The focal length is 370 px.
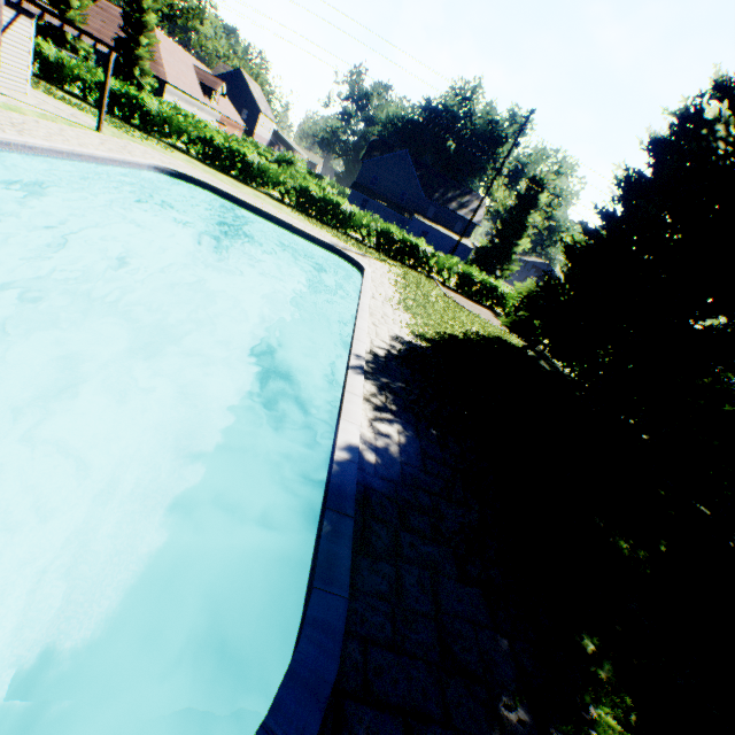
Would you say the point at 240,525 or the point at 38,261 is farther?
the point at 38,261

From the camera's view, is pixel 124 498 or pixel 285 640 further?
pixel 124 498

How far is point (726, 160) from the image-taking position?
10.1m

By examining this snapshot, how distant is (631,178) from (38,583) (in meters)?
18.4

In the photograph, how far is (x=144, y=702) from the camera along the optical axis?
11.3 ft

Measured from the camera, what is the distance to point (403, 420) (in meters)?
6.04

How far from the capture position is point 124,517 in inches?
192

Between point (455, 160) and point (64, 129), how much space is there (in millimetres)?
61442

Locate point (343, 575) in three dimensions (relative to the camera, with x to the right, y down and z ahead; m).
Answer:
(-0.20, 1.76, 3.10)

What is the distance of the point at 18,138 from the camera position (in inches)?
374

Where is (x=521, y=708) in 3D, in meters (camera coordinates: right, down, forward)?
(1.21, 2.67, 2.88)

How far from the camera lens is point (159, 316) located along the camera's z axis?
1023 centimetres

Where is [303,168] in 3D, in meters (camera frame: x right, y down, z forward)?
(-8.16, -25.50, 47.03)

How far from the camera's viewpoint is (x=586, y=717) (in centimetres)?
306

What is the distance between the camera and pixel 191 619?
4.21 m

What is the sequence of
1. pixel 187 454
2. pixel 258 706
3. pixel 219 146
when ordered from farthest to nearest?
pixel 219 146
pixel 187 454
pixel 258 706

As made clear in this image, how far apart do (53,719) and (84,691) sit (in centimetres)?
24

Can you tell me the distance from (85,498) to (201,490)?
1.47 meters

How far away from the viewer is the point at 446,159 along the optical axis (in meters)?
61.7

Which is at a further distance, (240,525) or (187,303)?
(187,303)

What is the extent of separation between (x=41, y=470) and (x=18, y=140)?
9.70 m

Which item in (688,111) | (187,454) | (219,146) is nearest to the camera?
(187,454)

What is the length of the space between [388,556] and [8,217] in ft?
44.3
